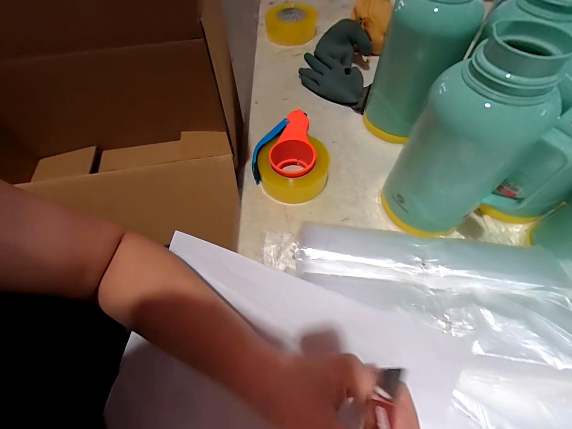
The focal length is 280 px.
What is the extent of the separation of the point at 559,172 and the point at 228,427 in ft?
1.653

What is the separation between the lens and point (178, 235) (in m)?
0.373

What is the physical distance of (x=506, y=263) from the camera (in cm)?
35.2

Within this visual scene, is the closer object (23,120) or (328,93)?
(328,93)

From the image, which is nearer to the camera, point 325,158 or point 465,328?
point 465,328

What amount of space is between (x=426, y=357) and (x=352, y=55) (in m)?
0.671

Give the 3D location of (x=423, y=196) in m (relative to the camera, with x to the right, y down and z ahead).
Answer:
(0.193, -0.025, 0.391)

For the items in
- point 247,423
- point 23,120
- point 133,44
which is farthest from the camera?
point 23,120

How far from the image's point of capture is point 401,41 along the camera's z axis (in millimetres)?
451

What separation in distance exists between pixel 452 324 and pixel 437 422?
94mm

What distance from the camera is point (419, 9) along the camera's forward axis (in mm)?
404

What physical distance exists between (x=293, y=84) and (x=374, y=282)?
51.9 centimetres

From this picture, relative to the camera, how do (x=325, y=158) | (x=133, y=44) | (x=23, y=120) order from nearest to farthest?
(x=325, y=158)
(x=133, y=44)
(x=23, y=120)

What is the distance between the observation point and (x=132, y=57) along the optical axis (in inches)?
29.12

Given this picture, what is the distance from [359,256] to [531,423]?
0.222m

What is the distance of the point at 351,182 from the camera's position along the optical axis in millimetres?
500

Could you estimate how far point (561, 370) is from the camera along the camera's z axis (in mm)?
265

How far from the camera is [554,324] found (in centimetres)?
28.6

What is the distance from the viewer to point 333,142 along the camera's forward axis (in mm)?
560

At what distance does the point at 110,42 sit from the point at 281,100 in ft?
1.645

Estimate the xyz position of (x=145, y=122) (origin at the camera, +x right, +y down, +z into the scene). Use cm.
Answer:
(-46.4, -30.4, 92.2)

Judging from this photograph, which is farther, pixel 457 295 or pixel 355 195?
pixel 355 195

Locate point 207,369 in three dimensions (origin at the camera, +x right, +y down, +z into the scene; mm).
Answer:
(-75, 148, 266)
